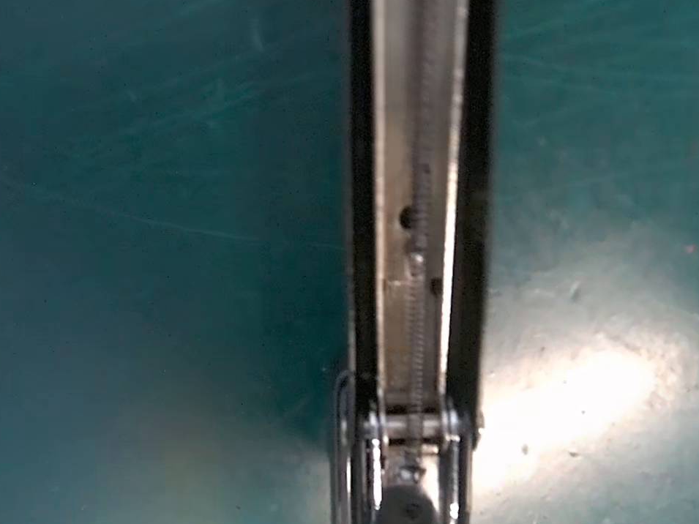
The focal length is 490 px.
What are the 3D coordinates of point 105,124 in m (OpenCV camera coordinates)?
(-0.047, -0.024, 0.104)

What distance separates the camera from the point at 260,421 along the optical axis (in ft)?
0.38

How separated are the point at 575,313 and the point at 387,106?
60 mm

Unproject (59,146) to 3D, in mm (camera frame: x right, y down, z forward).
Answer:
(-56, -20, 105)

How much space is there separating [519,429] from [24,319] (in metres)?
0.12

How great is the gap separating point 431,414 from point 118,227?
0.243 feet

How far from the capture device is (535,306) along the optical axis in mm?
107

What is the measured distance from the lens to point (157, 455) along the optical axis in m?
0.12

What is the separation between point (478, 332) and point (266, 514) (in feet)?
0.23

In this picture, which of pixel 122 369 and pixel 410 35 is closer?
pixel 410 35

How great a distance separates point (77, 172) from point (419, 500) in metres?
0.09

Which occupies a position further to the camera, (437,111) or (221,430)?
(221,430)

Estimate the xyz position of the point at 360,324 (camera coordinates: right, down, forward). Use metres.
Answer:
(0.003, 0.013, 0.106)

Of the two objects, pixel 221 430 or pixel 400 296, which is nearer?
pixel 400 296

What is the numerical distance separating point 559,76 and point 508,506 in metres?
0.10

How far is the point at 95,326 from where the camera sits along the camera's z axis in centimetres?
11.3

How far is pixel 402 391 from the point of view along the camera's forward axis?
96 millimetres

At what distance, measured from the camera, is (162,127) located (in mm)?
103

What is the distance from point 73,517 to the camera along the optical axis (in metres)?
0.12

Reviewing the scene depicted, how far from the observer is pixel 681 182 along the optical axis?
3.94 inches

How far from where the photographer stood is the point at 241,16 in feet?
0.32
